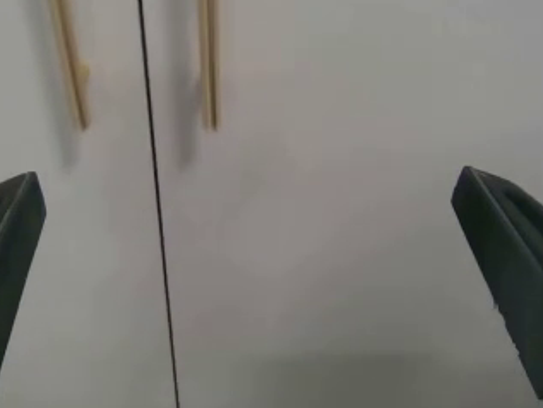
closer one? the point at (446, 222) / the point at (0, 110)
the point at (0, 110)
the point at (538, 69) or the point at (36, 391) nearer to camera
the point at (538, 69)
What's the z-distance of the point at (71, 182) from the camera?
about 37.6 cm
